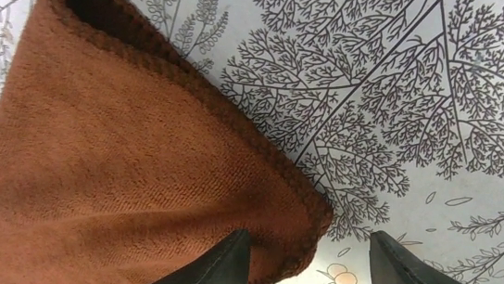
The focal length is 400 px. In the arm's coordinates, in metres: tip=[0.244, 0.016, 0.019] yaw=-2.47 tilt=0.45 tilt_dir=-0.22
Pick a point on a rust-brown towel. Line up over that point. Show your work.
Rust-brown towel: at (129, 168)
Where the gripper would land: (316, 223)
Offset right in the picture ~ -0.083 m
Offset up in the picture ~ 0.011 m
Picture right, in the arm's axes = (cos(yaw), sin(yaw)) = (cos(-2.47), sin(-2.47)) = (-0.783, -0.622)
Picture up, in the arm's axes = (-sin(yaw), cos(yaw)) = (0.622, -0.783)
Move = offset right * picture right + offset up * picture up = -0.083 * (-0.783, -0.622) + 0.011 * (0.622, -0.783) = (0.072, 0.043) m
Target = tip + move = (0.244, 0.016) + (0.072, 0.043) = (0.316, 0.059) m
Distance to move = sqrt(0.072**2 + 0.043**2) = 0.084 m
Lined up already (within 0.02 m)? 0.084 >= 0.02, so no
